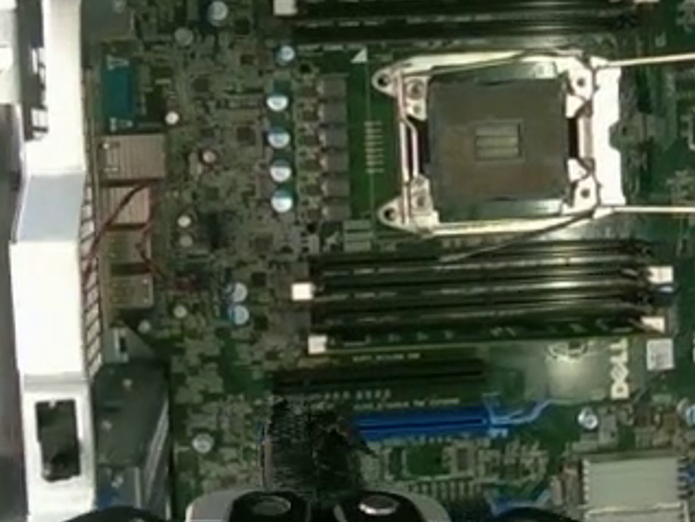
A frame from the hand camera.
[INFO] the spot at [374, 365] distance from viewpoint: 14.8 inches
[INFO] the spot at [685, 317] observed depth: 15.4 inches
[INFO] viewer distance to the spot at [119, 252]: 13.3 inches
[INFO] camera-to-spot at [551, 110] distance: 14.5 inches
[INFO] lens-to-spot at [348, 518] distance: 4.4 inches
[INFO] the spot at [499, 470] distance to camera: 15.3 inches
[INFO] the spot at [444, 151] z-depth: 14.4 inches
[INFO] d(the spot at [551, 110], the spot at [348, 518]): 11.4 inches
